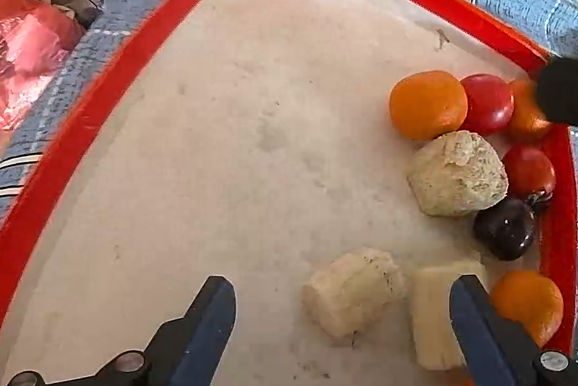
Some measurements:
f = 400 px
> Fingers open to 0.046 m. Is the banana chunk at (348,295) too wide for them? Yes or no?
no
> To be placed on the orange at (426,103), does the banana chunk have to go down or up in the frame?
up
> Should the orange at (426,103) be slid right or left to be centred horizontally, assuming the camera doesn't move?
left
